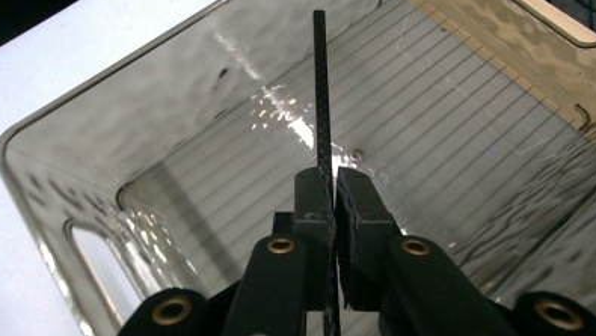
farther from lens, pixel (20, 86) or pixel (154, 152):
pixel (20, 86)
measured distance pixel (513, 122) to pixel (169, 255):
9 inches
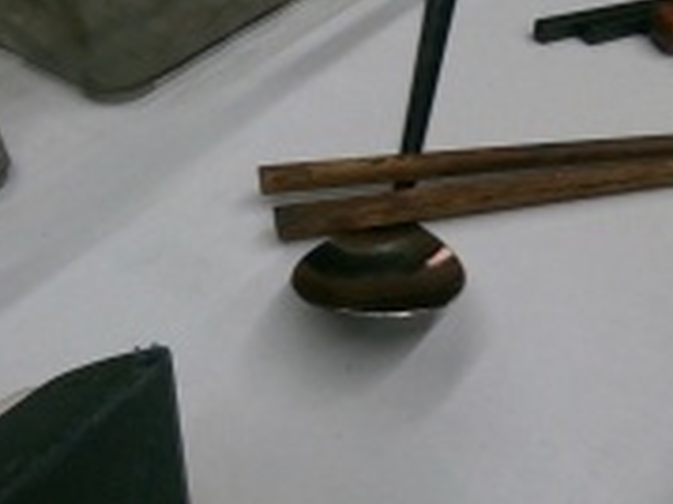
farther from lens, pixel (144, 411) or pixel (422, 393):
pixel (422, 393)
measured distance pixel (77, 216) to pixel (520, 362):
4 inches
